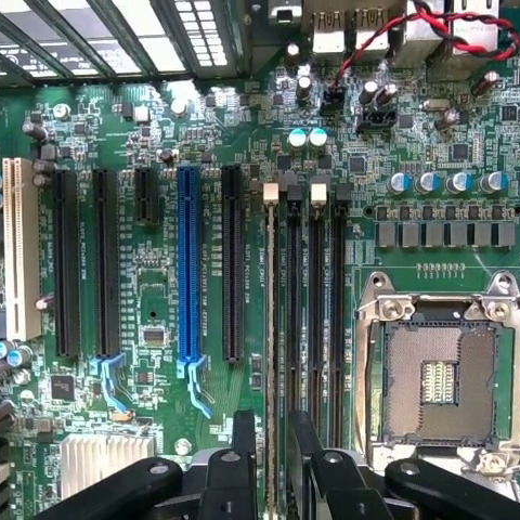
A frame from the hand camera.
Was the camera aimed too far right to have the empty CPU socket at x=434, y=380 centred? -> No.
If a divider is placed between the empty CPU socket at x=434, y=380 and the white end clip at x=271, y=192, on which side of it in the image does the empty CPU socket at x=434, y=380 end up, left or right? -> Right.
